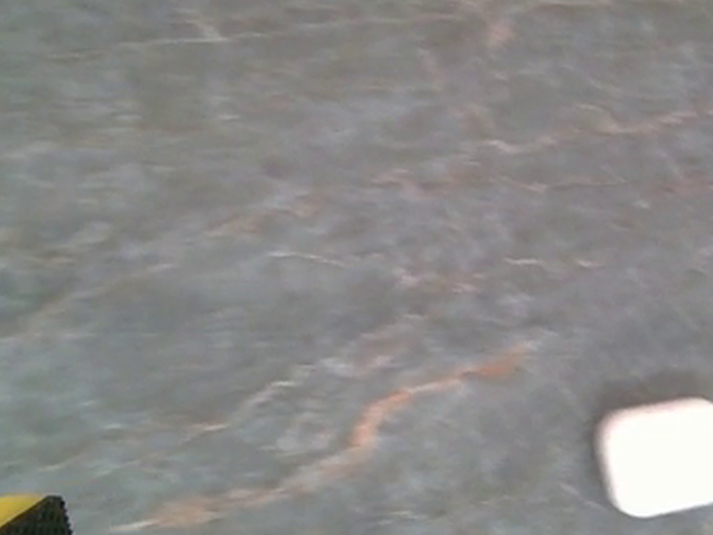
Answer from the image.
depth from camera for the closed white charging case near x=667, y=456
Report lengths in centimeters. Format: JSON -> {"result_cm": 33.3}
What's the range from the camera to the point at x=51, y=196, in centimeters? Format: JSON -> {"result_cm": 35.7}
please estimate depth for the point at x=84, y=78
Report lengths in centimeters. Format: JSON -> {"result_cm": 37.2}
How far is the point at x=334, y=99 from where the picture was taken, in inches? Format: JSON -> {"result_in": 15.0}
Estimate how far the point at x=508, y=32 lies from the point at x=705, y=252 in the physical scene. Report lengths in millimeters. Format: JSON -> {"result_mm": 146}
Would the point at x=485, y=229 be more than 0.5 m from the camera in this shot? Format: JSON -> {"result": false}
